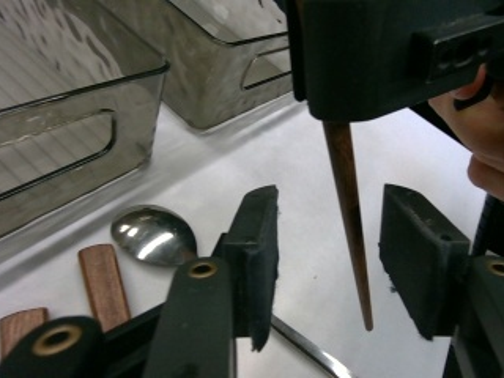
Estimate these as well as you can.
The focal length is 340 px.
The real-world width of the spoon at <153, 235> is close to 3 cm.
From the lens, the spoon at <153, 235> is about 20 cm away.
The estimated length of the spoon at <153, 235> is 5 cm.
